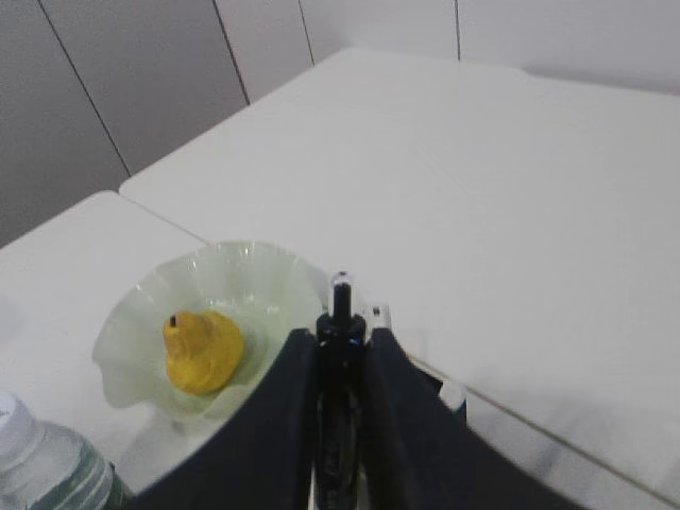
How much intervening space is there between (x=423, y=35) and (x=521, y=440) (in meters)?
0.820

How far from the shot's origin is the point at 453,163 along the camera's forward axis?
0.733m

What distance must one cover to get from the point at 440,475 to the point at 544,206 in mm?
607

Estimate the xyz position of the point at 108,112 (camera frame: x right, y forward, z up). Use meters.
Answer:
(-0.567, 1.277, 0.297)

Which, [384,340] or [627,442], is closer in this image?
[384,340]

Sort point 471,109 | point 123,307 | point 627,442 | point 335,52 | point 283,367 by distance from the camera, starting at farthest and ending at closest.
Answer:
point 335,52 → point 471,109 → point 123,307 → point 627,442 → point 283,367

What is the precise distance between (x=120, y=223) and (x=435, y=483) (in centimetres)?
78.8

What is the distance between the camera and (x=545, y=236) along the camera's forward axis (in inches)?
23.06

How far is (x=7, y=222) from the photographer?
47.06 inches

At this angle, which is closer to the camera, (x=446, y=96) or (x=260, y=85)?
(x=446, y=96)

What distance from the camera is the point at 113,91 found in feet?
4.169

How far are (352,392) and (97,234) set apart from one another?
2.441 ft

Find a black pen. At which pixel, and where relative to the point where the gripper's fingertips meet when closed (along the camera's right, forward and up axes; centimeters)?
(340, 308), offset (0.1, -0.8, 0.9)

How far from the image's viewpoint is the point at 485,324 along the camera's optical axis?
50.7 centimetres

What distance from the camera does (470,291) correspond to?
21.36 inches

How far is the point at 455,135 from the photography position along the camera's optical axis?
0.791m

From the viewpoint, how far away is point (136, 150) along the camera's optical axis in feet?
4.473

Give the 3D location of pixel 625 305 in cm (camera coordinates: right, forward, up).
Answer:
(26.6, 49.4, -6.7)
